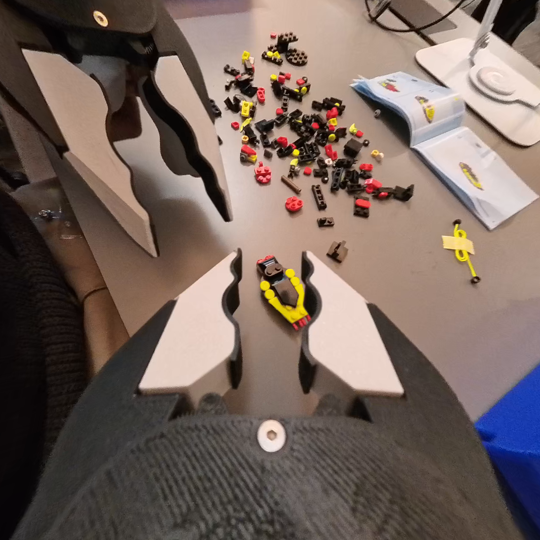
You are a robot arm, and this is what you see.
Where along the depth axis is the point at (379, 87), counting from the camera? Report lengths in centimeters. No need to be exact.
around 32 centimeters

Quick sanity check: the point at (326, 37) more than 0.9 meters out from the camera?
no

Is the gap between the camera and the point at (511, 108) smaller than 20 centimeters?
no

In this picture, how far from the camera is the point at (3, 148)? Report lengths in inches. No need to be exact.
around 41 inches

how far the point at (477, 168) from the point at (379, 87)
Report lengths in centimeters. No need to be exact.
around 17 centimeters

